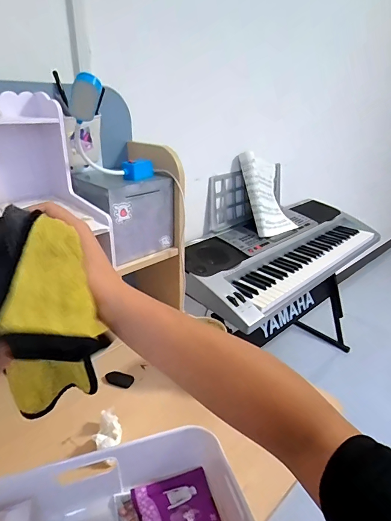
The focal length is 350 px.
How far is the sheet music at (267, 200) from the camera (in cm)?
135.1
